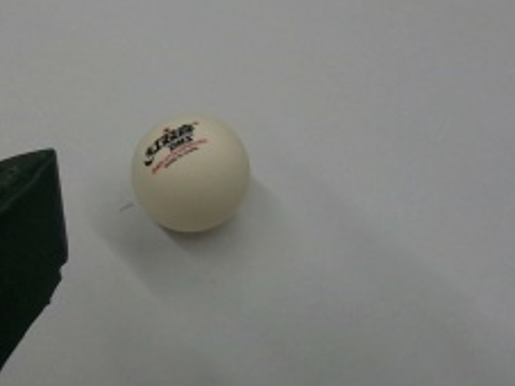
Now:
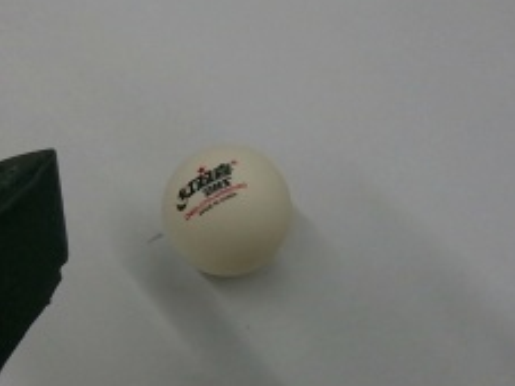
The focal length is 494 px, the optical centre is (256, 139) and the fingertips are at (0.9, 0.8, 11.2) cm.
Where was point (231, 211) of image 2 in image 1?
[193, 165]
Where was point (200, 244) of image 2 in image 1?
[165, 196]
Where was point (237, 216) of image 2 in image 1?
[198, 171]
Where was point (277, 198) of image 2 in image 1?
[236, 158]
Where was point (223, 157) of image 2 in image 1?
[186, 120]
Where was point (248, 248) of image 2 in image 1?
[209, 203]
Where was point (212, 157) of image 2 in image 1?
[176, 121]
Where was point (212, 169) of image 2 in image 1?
[176, 128]
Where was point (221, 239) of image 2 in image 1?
[184, 192]
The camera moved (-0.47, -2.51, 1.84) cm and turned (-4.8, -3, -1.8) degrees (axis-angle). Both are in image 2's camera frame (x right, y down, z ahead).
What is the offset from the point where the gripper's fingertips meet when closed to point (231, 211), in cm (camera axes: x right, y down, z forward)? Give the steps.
Match in image 1: (193, 165)
Lens distortion: small
Corrected for the turn = (193, 165) rotated by (4.8, 3, 1.8) degrees = (219, 122)
Disparity in y = 122 - 211 = -89 px
Pixels from centre = 122 - 139 = -17 px
Depth = (focal length * move down - pixels from centre * move ahead) / disparity = (494 * (-2.51) - (-17) * 1.84) / (-89) = (-1239.94 - (-31.28)) / (-89) = -1208.66 / (-89) = 13.6 cm
Right of the camera = (x - centre x) * depth / focal length = (231 - 256) * 13.6 / 494 = -0.7 cm
Down from the camera = (y - centre y) * depth / focal length = (211 - 139) * 13.6 / 494 = 2.0 cm
Offset = (right, down, depth) - fingertips = (-0.7, 2.0, 13.6) - (0.9, 0.8, 11.2) = (-1.6, 1.2, 2.4) cm
Would closing now pinch that exact spot? no
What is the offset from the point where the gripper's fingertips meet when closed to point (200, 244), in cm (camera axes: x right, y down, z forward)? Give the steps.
Match in image 1: (165, 196)
Lens distortion: small
Corrected for the turn = (165, 196) rotated by (4.8, 3, 1.8) degrees = (191, 152)
Disparity in y = 152 - 244 = -92 px
Pixels from centre = 152 - 139 = 13 px
Depth = (focal length * move down - pixels from centre * move ahead) / disparity = (494 * (-2.51) - 13 * 1.84) / (-92) = (-1239.94 - 23.92) / (-92) = -1263.86 / (-92) = 13.7 cm
Right of the camera = (x - centre x) * depth / focal length = (200 - 256) * 13.7 / 494 = -1.6 cm
Down from the camera = (y - centre y) * depth / focal length = (244 - 139) * 13.7 / 494 = 2.9 cm
Offset = (right, down, depth) - fingertips = (-1.6, 2.9, 13.7) - (0.9, 0.8, 11.2) = (-2.5, 2.1, 2.5) cm
Would closing now pinch that exact spot? no
